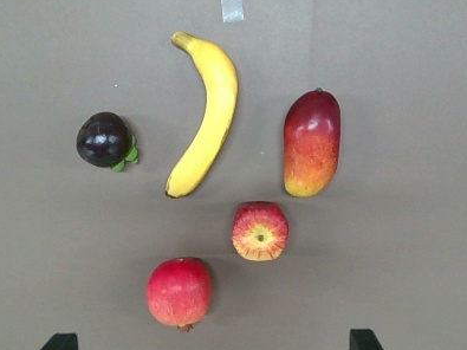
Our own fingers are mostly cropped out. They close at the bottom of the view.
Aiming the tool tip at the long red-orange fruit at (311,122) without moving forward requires 8 cm right and 8 cm up.
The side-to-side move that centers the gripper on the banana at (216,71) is 2 cm left.
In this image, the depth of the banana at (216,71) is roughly 50 cm.
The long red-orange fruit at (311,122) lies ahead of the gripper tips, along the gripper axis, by 33 cm.
